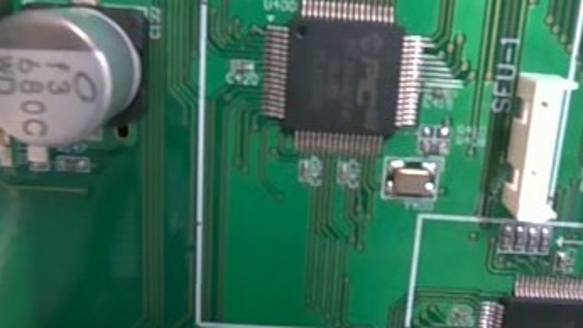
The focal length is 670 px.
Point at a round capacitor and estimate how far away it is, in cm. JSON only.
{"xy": [41, 76], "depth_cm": 4.8}
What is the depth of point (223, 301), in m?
0.064
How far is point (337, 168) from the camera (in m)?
0.060
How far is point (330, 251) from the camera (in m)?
0.063
